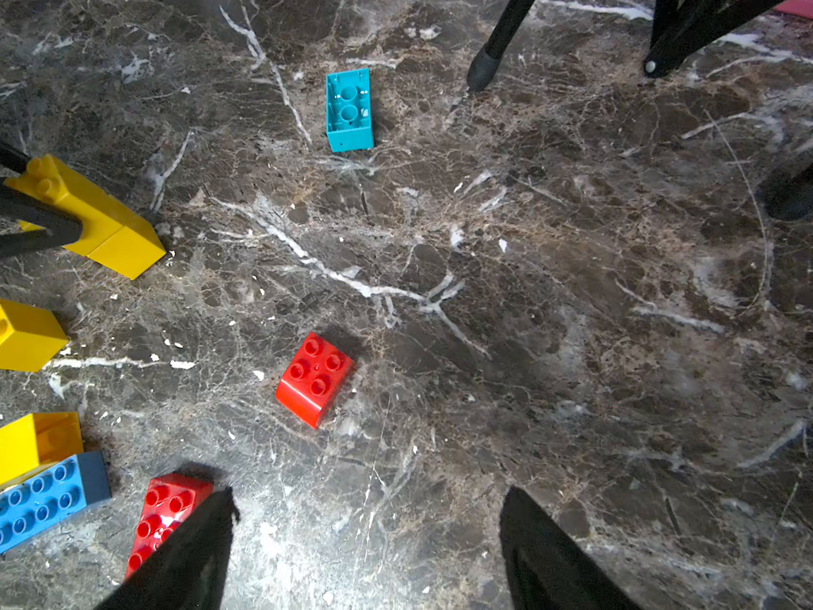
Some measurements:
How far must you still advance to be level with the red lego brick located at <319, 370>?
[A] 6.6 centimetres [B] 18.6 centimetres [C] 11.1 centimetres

[C]

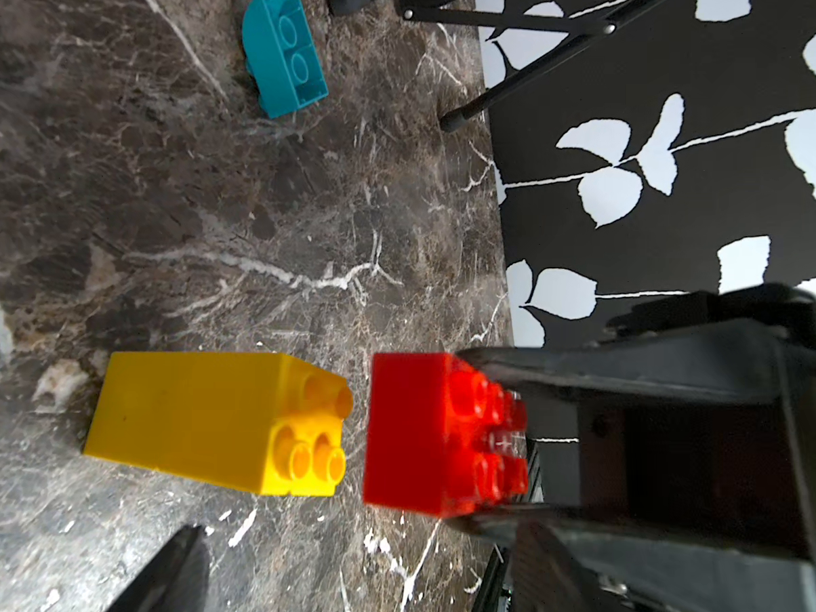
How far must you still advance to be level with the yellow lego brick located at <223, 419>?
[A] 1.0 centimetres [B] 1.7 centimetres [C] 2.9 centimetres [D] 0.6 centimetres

[C]

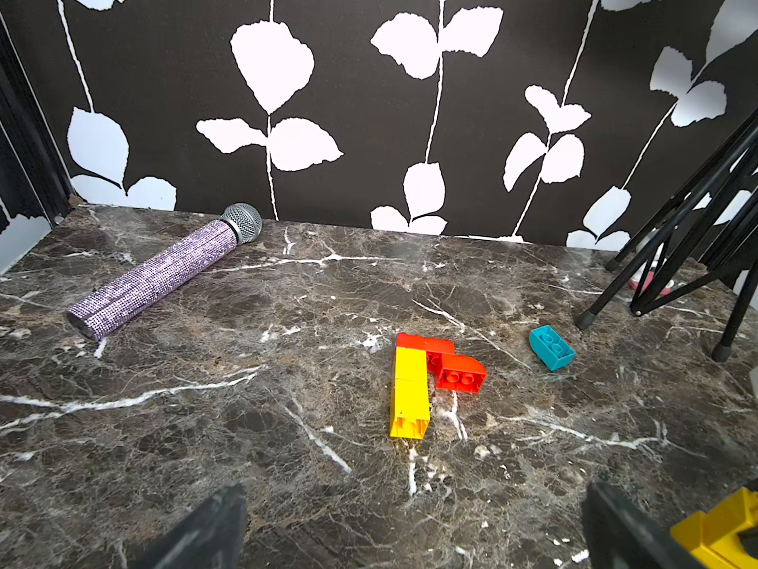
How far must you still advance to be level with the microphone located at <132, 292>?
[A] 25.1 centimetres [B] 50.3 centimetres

[A]

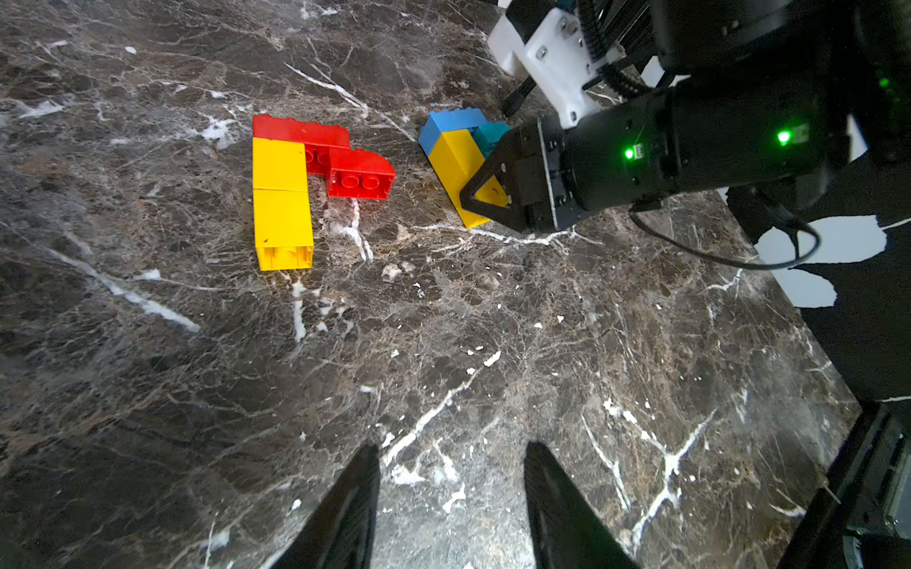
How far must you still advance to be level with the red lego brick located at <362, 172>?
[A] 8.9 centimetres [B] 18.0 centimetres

[B]

